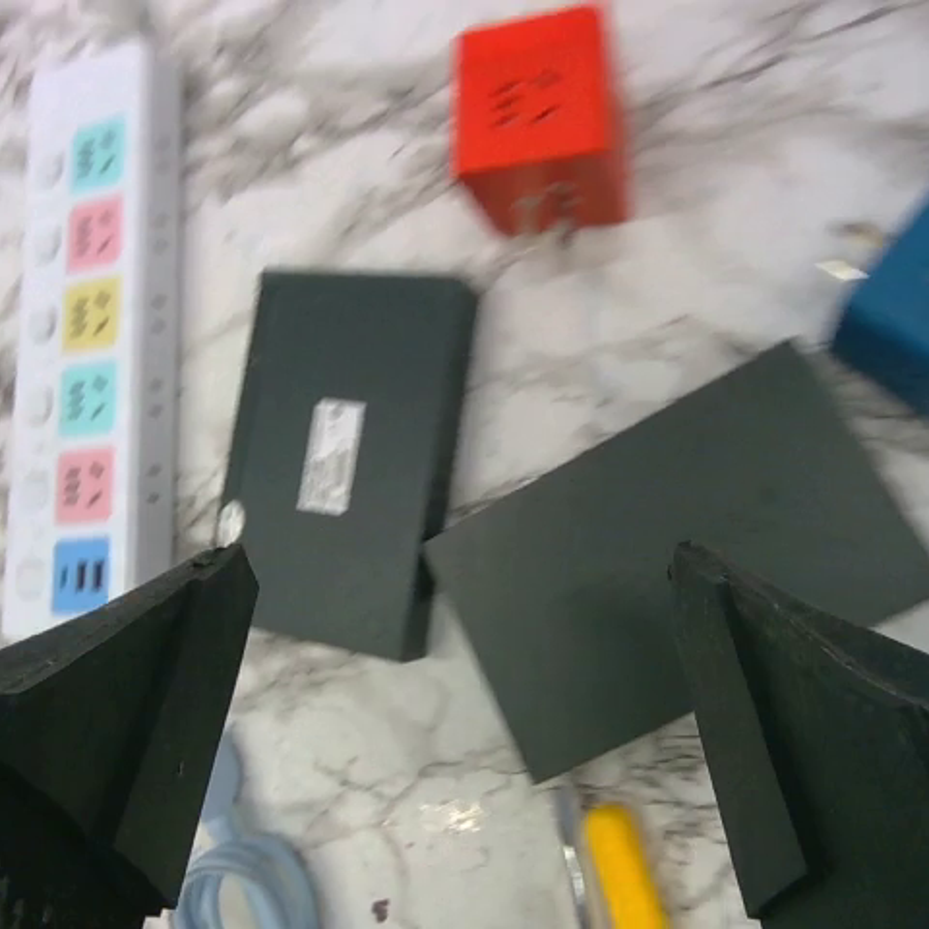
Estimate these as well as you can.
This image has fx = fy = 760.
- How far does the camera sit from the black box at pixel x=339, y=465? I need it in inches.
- Around 12.4 in.
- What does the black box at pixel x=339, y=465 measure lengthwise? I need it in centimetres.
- Around 15.4 cm.
